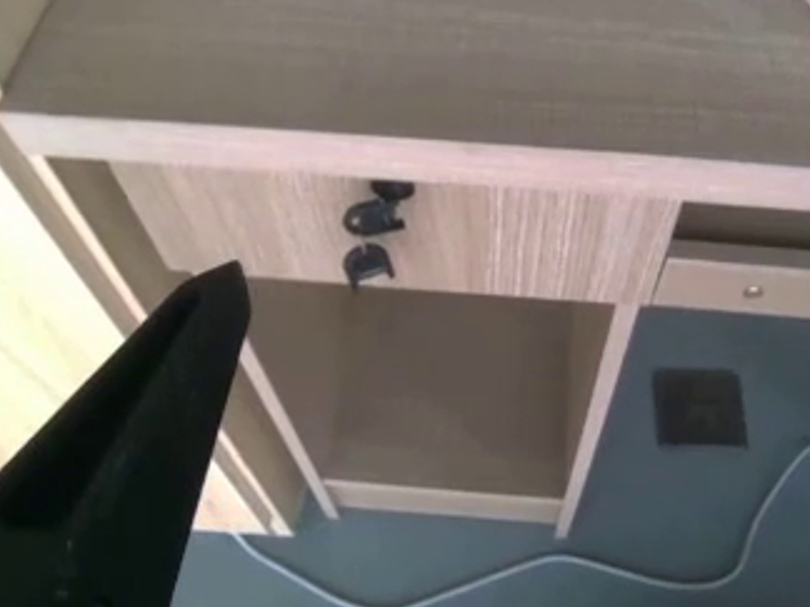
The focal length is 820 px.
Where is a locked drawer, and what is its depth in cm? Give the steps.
Position in the image: (528, 243)
Edge pixels: (137, 216), (663, 253)
Span in the image = √((663 − 137)² + (253 − 216)²) = 527 px
True span ≈ 29.2 cm
Depth = focal length × true span / span in the image = 820 × 29.2 / 527 = 45.4 cm
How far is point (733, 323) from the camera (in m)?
1.194
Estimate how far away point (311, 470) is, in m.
0.840
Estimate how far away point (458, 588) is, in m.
0.980
